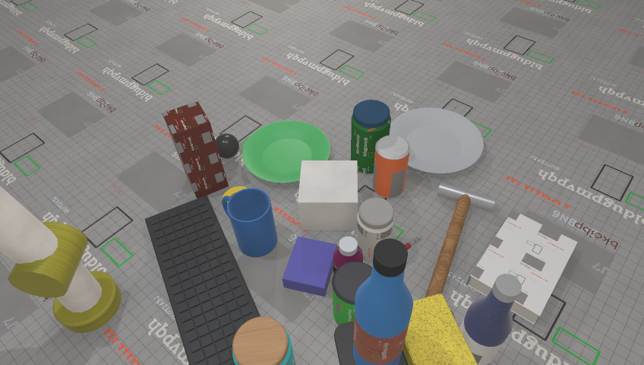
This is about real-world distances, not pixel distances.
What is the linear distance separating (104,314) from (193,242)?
191 millimetres

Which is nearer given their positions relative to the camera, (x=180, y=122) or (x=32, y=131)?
(x=180, y=122)

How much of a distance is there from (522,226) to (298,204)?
41.5 cm

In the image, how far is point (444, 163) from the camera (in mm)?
987

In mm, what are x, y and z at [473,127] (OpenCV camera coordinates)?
(348, -126, 1040)

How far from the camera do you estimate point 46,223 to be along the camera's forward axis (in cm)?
68.5

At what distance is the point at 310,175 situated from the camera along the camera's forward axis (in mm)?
869

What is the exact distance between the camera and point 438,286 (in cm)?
77.4

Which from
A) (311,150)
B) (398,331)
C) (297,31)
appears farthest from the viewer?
(297,31)

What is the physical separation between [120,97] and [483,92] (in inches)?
37.18

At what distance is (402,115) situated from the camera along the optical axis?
3.531 ft

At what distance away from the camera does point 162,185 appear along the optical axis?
0.984 m

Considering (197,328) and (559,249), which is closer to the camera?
(197,328)

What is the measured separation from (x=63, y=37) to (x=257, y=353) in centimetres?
128.6

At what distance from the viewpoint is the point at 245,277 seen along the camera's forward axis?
2.713ft

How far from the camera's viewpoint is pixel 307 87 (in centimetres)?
119.6

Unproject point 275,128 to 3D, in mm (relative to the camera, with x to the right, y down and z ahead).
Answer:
(-110, -126, 1068)

